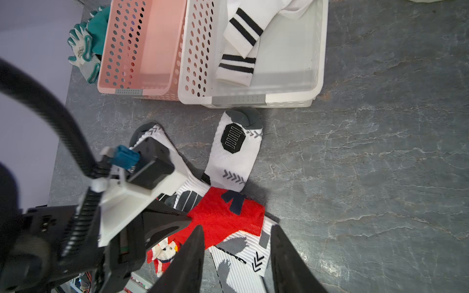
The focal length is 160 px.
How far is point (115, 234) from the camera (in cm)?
14.4
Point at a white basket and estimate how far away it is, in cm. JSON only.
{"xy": [289, 71], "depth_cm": 28.0}
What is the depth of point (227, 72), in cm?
31.7
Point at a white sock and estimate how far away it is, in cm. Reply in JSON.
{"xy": [238, 134], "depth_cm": 29.9}
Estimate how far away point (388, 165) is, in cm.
22.3
